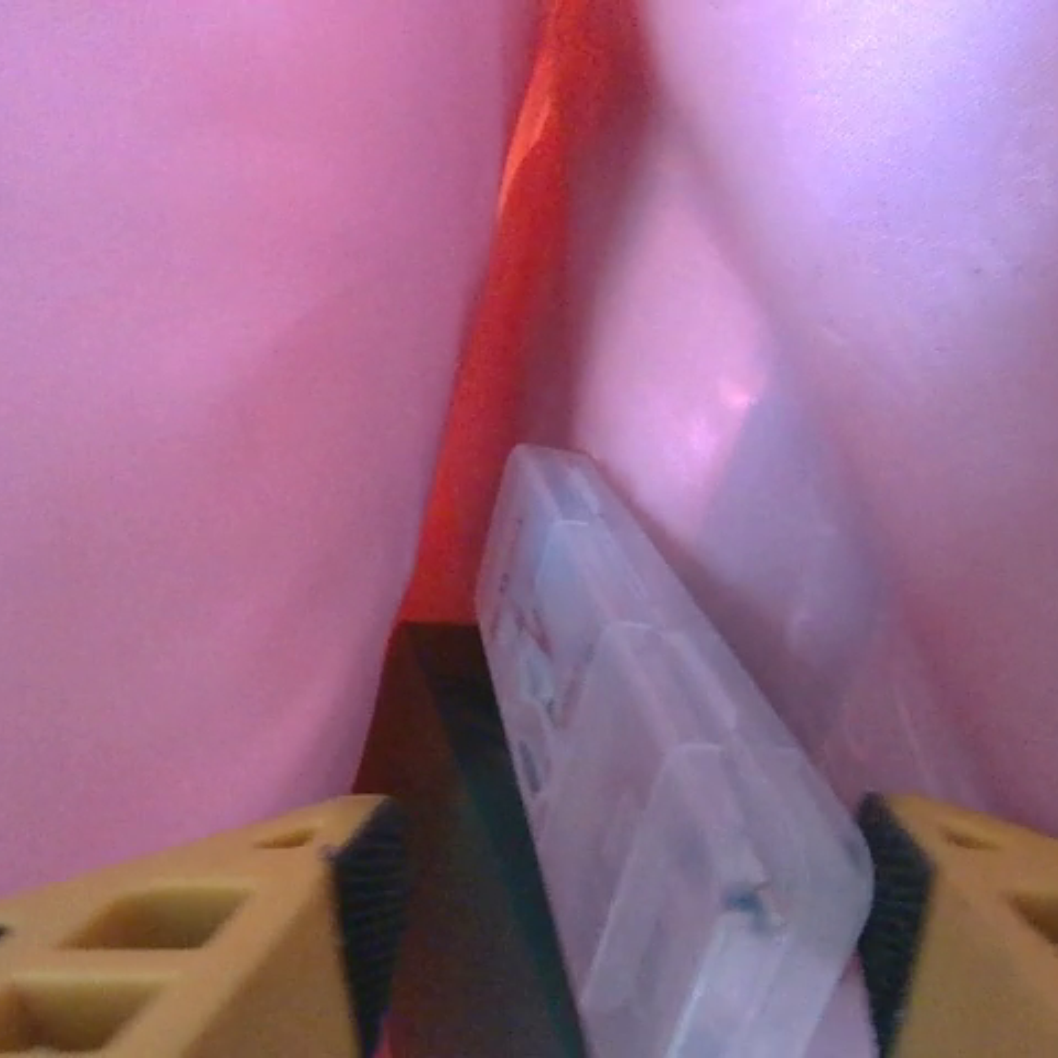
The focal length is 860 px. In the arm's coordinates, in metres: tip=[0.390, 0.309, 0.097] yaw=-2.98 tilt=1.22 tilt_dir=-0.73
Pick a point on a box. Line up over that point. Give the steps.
Box: pixel (664, 794)
Going straight down, the gripper lands at: (649, 853)
Offset right in the image: about 0.003 m
Offset up in the image: about 0.006 m
Image right, in the arm's axes = (cos(yaw), sin(yaw)) = (cos(-2.98), sin(-2.98)) = (-0.987, -0.161)
Image up, in the arm's axes = (-sin(yaw), cos(yaw)) = (0.161, -0.987)
Move = offset right * image right + offset up * image up = 0.003 * (-0.987, -0.161) + 0.006 * (0.161, -0.987) = (-0.002, -0.006) m
Goal = tip + move = (0.390, 0.309) + (-0.002, -0.006) = (0.388, 0.303) m
Distance to move = sqrt((-0.002)^2 + (-0.006)^2) = 0.006 m
Lined up to begin with (within 0.02 m)? 0.006 < 0.02, so yes
